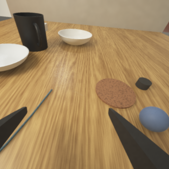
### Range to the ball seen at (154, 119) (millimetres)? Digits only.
147

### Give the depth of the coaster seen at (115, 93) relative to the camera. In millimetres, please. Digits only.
218

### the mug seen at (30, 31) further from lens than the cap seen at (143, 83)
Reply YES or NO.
YES

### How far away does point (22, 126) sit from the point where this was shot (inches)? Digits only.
5.5

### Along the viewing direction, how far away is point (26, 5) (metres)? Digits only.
0.651

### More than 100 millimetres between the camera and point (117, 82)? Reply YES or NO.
YES

